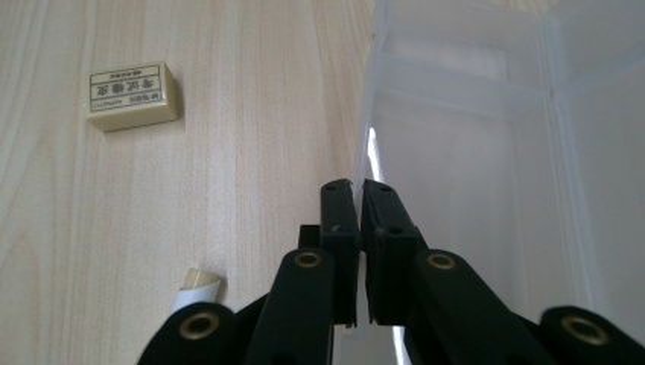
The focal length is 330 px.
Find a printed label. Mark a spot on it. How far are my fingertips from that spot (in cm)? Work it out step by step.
Where the fingertips would meet: pixel (348, 207), depth ≈ 11.2 cm
Printed label: pixel (133, 95), depth ≈ 13.1 cm
Forward = object depth - fingertip depth = 13.1 - 11.2 = 1.9 cm
Right of the fingertips ≈ -8.4 cm
Down from the fingertips ≈ -4.4 cm
Total distance = √(forward² + right² + down²) = √(1.9² + (-8.4)² + (-4.4)²) = 9.7 cm
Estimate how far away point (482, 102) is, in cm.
14.4
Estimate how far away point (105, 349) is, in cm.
11.2
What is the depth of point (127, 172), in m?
0.133
